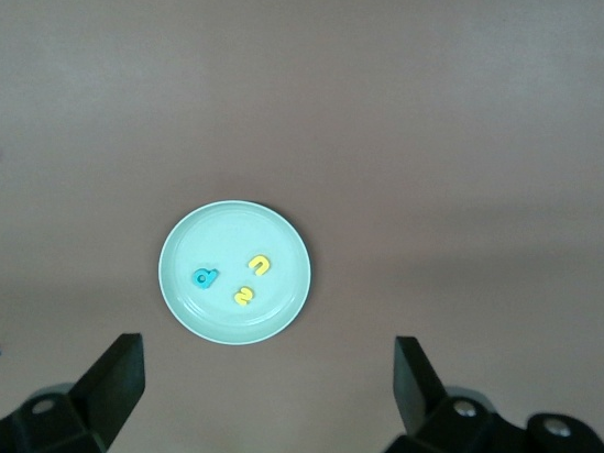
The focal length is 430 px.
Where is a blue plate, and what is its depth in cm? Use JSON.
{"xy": [230, 301], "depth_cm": 58.3}
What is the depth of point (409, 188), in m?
0.566
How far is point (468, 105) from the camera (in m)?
0.549
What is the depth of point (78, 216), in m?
0.571
